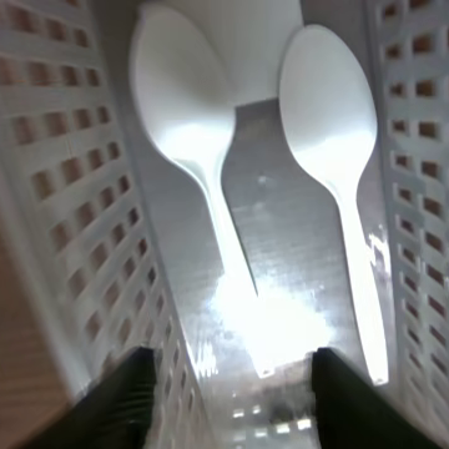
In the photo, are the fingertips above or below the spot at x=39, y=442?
above
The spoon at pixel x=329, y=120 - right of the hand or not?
yes
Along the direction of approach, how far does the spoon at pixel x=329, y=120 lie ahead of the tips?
9.7 centimeters
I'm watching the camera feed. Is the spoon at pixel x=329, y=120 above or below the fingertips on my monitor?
above
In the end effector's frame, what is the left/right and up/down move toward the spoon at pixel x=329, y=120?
right 4.2 centimeters, up 3.8 centimeters
